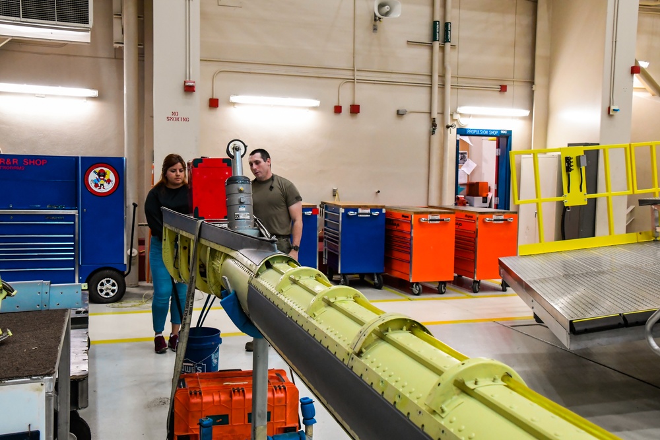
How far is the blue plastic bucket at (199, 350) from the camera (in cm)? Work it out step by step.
Edge pixels: (201, 326), (201, 372)
Real size ~ 28.6 cm
Size in pixels = 372 - 326 = 46 px
Focal length ~ 530 px
Depth = focal length * real size / size in pixels = 530 * 28.6 / 46 = 329.5 cm
